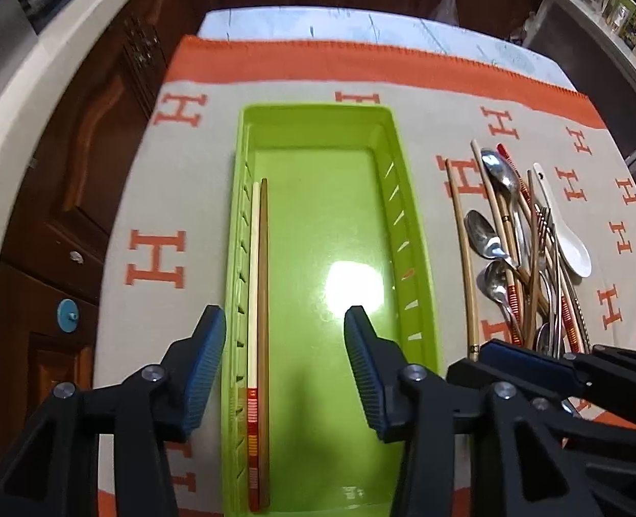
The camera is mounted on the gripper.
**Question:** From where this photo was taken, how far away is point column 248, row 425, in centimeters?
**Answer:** About 17.5 centimetres from the camera.

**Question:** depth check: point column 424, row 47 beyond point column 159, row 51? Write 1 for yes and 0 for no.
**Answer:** 0

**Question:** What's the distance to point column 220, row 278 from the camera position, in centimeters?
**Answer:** It's about 21.2 centimetres away.

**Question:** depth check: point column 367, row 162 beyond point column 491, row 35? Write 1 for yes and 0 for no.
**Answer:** 0

